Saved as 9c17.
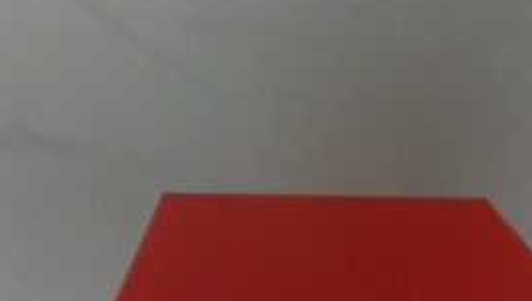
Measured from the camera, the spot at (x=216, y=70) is 17.6 cm away.
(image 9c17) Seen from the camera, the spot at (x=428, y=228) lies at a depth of 13.3 cm.
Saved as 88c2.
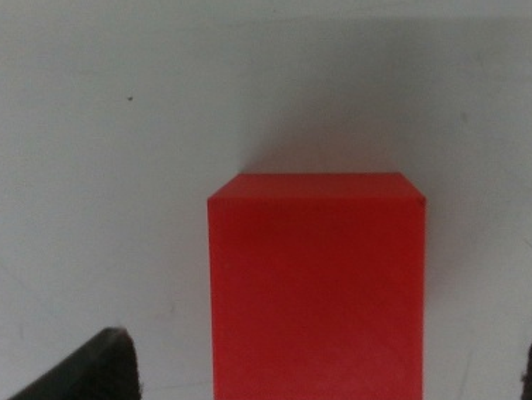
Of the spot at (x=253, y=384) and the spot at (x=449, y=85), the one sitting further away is the spot at (x=449, y=85).
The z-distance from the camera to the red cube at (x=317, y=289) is 14.8 cm.
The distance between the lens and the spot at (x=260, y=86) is 18.9 cm.
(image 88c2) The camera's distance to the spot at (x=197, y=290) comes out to 20.2 cm.
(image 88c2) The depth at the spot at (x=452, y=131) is 18.7 cm.
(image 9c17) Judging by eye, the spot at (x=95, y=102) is 17.6 cm from the camera.
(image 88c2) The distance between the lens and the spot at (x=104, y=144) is 19.6 cm.
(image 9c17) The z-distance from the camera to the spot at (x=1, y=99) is 17.5 cm.
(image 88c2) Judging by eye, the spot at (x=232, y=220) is 14.9 cm from the camera.
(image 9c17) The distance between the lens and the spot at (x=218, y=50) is 17.6 cm.
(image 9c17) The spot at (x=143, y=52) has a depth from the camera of 17.5 cm.
